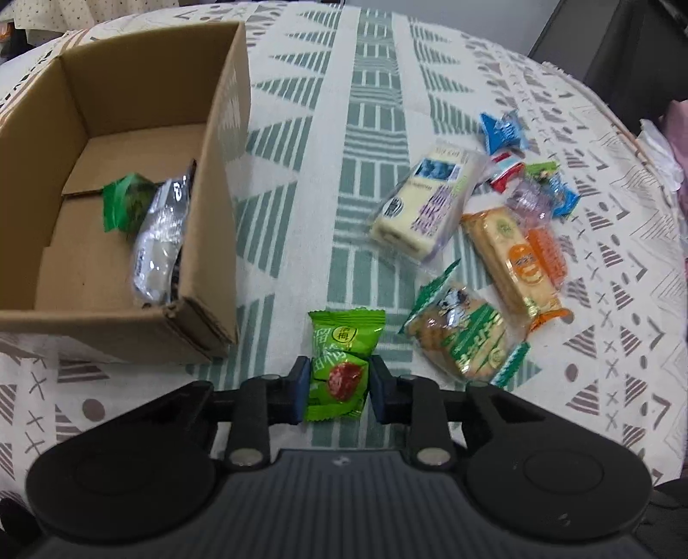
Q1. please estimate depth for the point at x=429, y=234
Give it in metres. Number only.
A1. 0.179

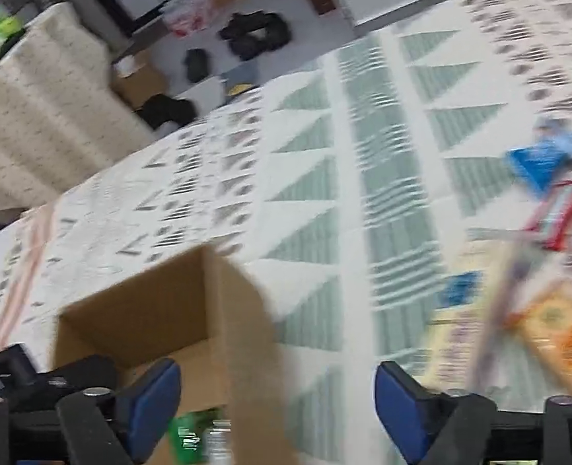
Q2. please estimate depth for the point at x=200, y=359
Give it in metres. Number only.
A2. 0.388

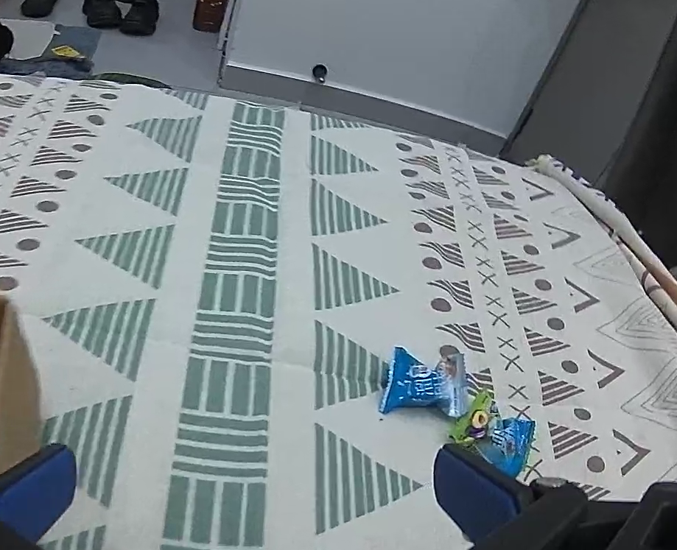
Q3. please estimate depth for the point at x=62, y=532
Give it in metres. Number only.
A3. 0.228

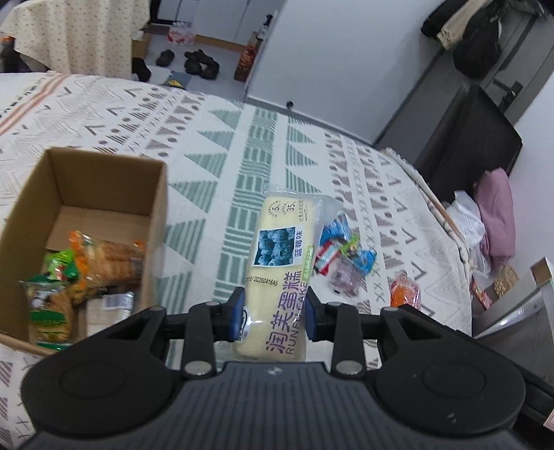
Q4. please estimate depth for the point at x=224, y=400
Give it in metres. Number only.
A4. 0.048

